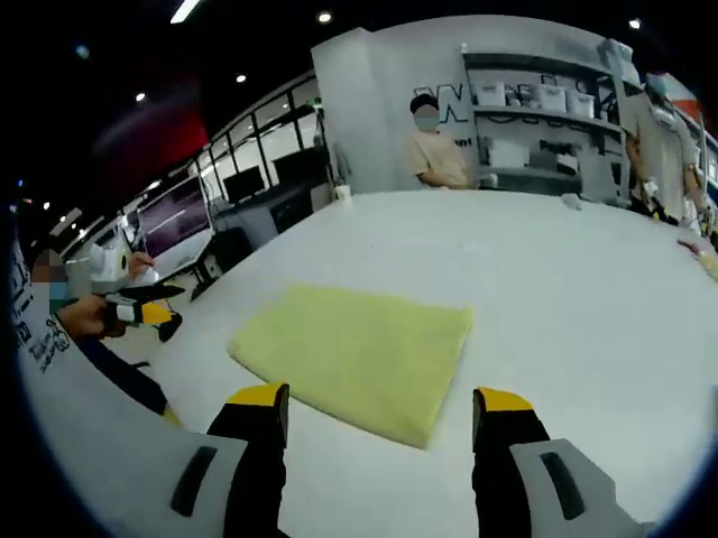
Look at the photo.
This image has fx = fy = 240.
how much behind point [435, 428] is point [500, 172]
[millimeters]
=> by 1525 mm
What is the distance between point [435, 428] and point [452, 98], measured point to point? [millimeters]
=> Just about 2838 mm.
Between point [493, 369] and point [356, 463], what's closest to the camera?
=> That would be point [356, 463].
